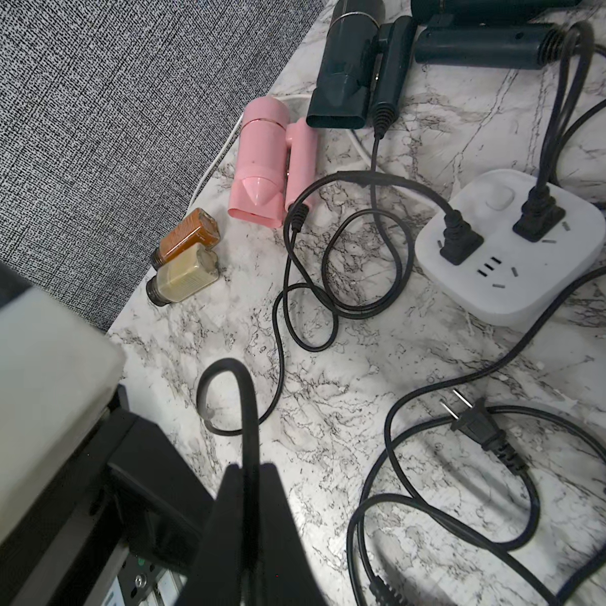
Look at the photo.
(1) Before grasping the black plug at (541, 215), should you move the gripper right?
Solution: Yep
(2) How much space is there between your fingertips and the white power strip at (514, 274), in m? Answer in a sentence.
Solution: It measures 0.250 m.
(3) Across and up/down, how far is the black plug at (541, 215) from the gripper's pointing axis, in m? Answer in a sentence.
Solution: It's 0.193 m to the right and 0.029 m up.
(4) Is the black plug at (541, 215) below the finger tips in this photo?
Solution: Nope.
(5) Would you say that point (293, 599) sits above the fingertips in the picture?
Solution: Nope.
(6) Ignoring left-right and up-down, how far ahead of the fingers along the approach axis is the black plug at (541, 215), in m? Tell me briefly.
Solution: Estimated 0.166 m.
